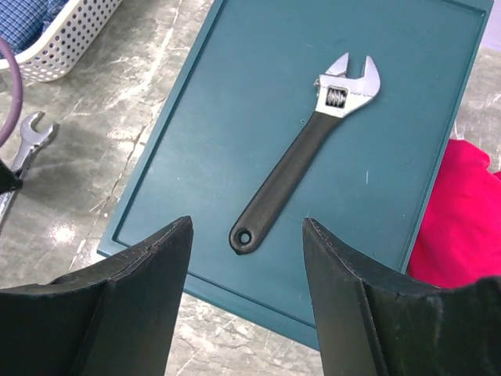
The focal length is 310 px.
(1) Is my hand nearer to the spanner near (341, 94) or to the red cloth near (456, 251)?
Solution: The spanner
